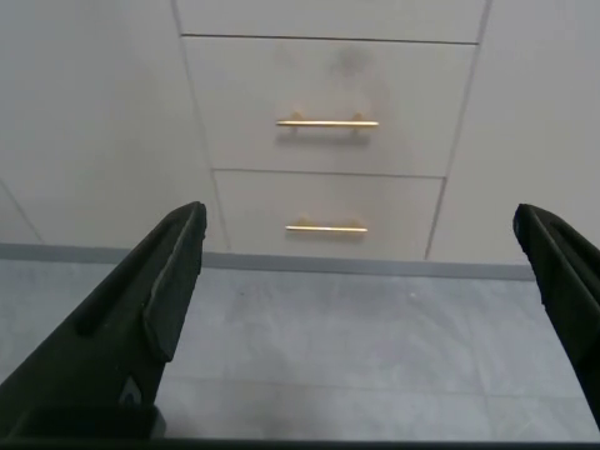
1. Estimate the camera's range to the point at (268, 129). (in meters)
Approximately 0.68 m.
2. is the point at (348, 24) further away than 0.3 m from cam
Yes
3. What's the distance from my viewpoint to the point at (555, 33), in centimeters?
Roughly 53 cm.
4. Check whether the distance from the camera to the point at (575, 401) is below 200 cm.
Yes
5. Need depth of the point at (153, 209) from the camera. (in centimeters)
Somewhere near 85 cm.
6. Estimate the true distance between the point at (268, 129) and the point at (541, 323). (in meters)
approx 0.65 m
